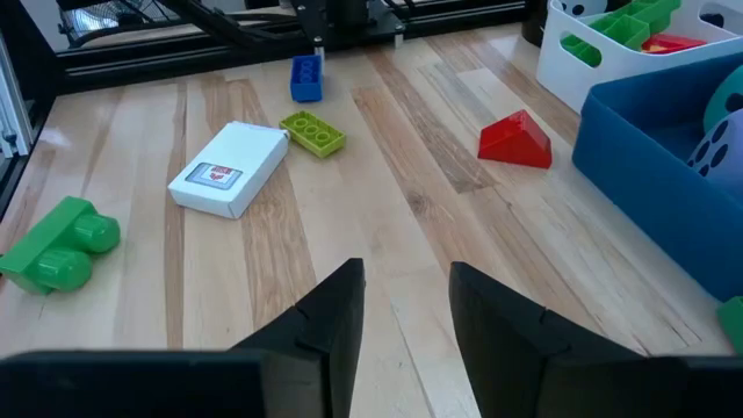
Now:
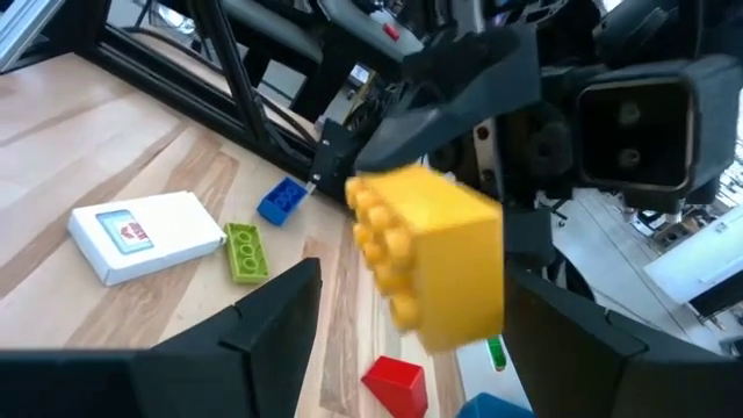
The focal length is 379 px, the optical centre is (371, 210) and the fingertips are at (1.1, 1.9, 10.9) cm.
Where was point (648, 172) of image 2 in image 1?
out of view
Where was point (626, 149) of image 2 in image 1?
out of view
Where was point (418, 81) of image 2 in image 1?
out of view
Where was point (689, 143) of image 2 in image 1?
out of view
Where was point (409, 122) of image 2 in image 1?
out of view
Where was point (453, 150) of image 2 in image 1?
out of view
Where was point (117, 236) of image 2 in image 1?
[212, 182]
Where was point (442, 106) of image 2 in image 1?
out of view
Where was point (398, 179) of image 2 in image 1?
out of view
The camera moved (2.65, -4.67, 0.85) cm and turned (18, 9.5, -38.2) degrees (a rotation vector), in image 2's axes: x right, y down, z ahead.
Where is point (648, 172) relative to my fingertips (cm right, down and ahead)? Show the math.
In image 1: out of view, so can't triangulate
Depth ~ 15.4 cm
Right of the camera ~ 11.4 cm
Down from the camera ~ -1.6 cm
Offset = (right, down, depth) - fingertips = (11.4, -1.6, 15.4) - (1.1, 1.9, 10.9) = (10.3, -3.5, 4.5) cm
Is that point where the fingertips would close? no
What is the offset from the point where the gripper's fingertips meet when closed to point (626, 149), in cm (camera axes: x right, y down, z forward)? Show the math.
In image 1: out of view, so can't triangulate
Depth ~ 15.8 cm
Right of the camera ~ 10.8 cm
Down from the camera ~ -2.6 cm
Offset = (right, down, depth) - fingertips = (10.8, -2.6, 15.8) - (1.1, 1.9, 10.9) = (9.7, -4.5, 4.9) cm
Is that point where the fingertips would close? no
